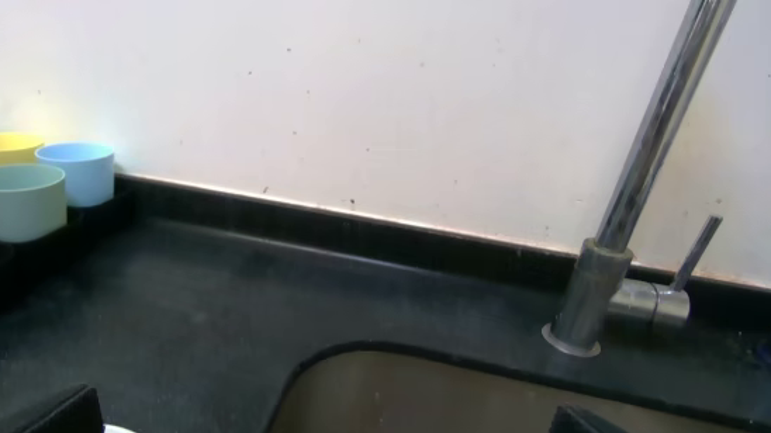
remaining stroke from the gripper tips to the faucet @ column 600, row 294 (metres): 0.24
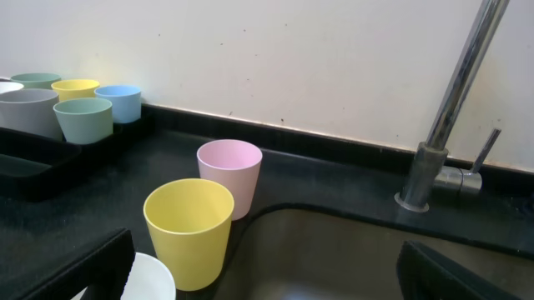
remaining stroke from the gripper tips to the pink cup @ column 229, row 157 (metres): 0.24
